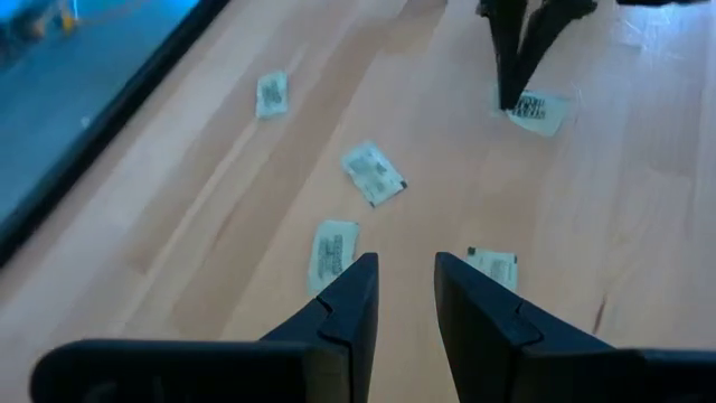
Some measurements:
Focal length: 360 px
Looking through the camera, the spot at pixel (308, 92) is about 37.7 centimetres away.
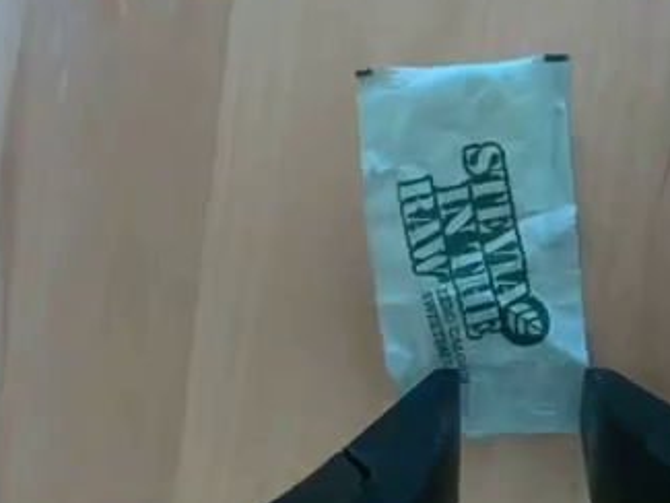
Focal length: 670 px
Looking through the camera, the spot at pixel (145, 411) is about 14.2 centimetres away.
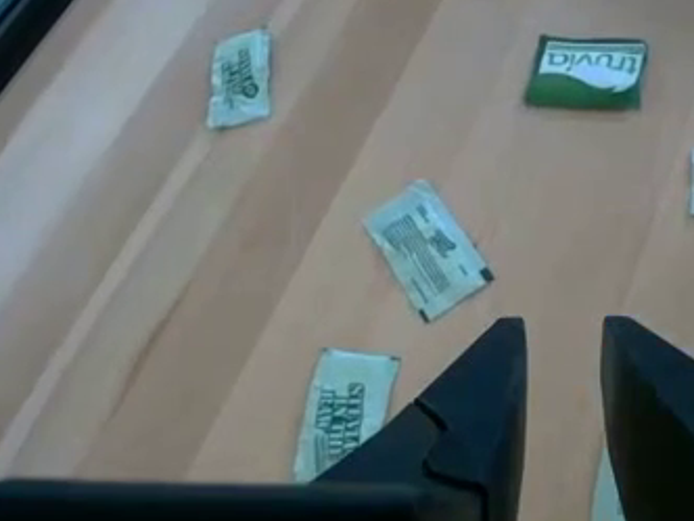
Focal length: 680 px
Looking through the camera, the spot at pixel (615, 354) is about 8.6 centimetres away.
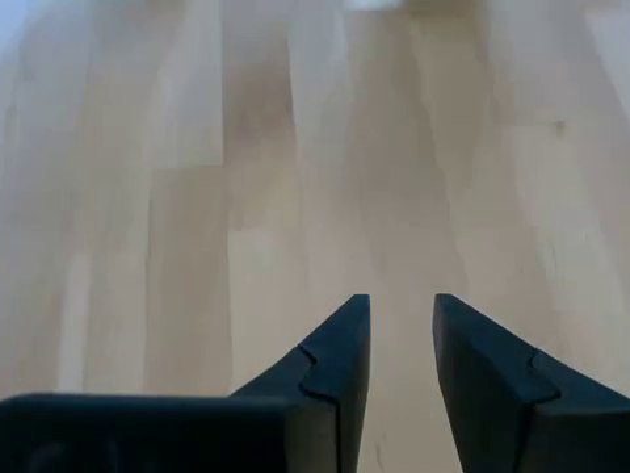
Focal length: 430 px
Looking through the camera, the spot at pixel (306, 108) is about 29.5 centimetres away.
